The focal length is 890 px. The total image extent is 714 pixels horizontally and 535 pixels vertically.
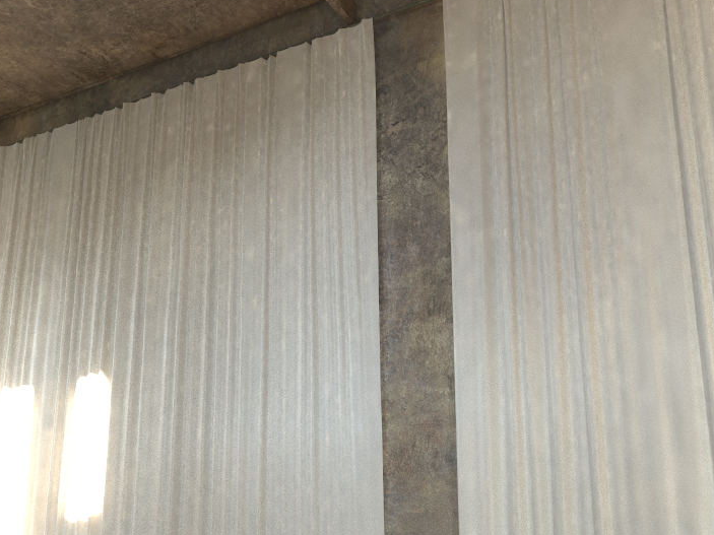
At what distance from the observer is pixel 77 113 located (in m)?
14.6

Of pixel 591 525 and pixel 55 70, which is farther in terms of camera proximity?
pixel 55 70

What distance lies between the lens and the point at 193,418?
37.2 ft

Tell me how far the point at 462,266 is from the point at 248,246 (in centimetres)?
308

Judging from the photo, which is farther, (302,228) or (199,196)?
(199,196)

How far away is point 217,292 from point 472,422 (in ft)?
13.3

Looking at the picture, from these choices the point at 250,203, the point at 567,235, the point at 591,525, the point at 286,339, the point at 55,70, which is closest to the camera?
the point at 591,525

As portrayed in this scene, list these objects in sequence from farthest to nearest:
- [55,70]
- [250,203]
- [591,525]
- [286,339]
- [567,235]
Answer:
1. [55,70]
2. [250,203]
3. [286,339]
4. [567,235]
5. [591,525]

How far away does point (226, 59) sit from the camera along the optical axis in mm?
13374

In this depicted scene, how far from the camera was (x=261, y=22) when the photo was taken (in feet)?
43.3

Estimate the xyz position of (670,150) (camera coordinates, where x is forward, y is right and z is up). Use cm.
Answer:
(956, 326, 119)

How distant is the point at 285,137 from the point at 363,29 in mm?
1706

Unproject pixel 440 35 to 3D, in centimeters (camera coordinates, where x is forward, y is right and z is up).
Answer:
(1168, 104, 292)

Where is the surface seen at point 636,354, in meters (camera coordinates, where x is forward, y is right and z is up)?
(9.03, 2.80, -0.88)

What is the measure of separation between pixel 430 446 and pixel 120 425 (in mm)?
4517

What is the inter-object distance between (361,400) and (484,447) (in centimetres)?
164

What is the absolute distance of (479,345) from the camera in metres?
9.82

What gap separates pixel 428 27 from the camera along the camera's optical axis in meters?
11.8

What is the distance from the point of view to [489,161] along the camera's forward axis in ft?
34.8

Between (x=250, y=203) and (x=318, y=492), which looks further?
(x=250, y=203)

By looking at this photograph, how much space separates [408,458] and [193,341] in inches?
137

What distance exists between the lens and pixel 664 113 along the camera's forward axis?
9.73 m

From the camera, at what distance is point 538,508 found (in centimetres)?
890
